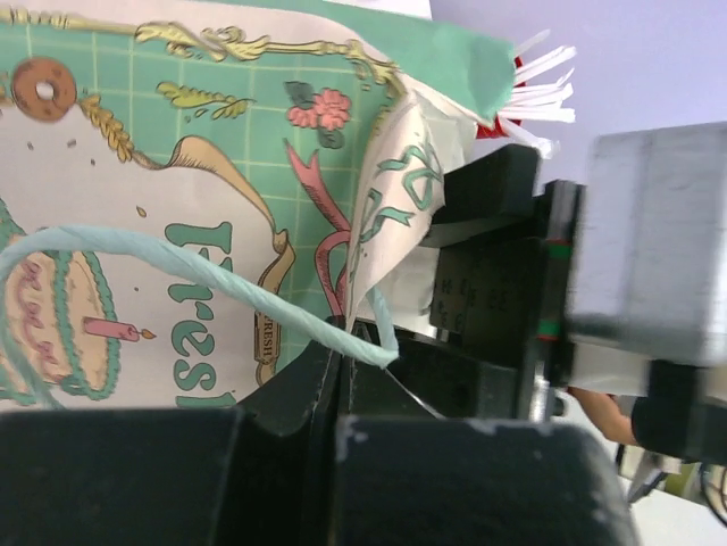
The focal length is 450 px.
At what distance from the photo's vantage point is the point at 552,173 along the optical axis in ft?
2.419

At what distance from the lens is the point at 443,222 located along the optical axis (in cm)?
15.4

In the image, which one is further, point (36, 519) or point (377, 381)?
point (377, 381)

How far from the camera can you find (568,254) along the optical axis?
0.415ft

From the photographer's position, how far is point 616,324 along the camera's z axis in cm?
7.9

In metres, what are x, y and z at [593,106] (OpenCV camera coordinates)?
(0.344, -0.254, 0.654)

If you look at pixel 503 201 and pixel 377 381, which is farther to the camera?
pixel 503 201

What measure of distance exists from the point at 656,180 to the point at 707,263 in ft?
0.054

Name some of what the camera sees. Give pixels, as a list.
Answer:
- pale twine handle (172, 267)

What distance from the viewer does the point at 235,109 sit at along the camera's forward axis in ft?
0.485

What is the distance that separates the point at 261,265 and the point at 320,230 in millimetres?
24

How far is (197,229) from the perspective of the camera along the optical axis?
15.2cm

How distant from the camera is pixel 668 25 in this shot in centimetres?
56.1

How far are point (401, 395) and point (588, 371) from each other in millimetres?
61

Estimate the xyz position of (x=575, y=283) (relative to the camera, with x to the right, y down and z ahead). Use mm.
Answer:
(41, 1, 84)

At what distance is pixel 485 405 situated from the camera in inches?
4.90

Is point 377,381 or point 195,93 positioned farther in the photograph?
point 195,93
